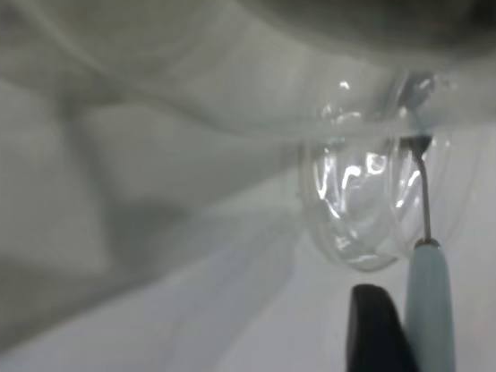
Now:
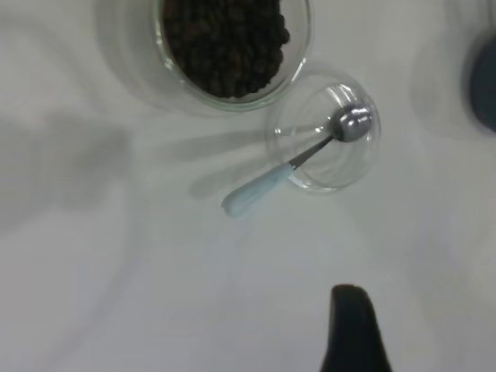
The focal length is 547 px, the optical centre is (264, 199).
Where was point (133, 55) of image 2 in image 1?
out of view
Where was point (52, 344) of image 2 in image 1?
out of view
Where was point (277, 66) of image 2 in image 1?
out of view
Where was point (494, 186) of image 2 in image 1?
out of view
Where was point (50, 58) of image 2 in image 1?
out of view
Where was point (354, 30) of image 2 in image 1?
out of view
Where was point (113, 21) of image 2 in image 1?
out of view
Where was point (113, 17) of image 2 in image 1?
out of view
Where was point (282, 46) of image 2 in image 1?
out of view
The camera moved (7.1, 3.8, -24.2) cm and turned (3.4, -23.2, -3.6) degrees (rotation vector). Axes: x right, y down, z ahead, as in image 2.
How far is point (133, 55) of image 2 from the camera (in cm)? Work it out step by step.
In image 1: out of view, so can't triangulate
Depth ~ 33.6 cm
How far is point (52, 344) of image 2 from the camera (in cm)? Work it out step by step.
In image 1: out of view, so can't triangulate
Depth ~ 35.0 cm
